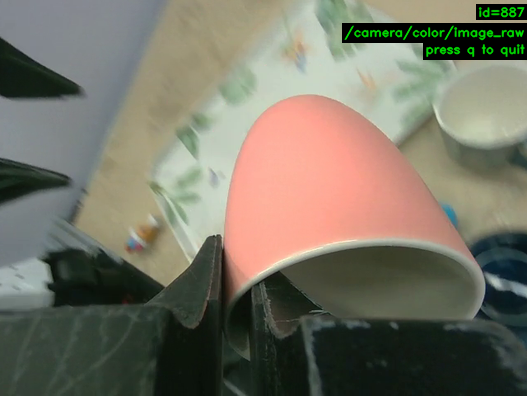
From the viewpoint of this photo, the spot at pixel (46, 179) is 10.2 inches away.
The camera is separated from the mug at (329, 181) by 4.2 inches.
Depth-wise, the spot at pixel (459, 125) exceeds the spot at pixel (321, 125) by 8.4 inches.
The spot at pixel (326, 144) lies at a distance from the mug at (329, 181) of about 0.8 inches.
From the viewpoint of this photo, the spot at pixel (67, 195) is 31.1 inches away.
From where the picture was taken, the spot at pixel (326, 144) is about 4.8 inches away.
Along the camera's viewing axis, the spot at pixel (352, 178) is 4.2 inches out.
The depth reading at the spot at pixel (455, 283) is 4.8 inches.
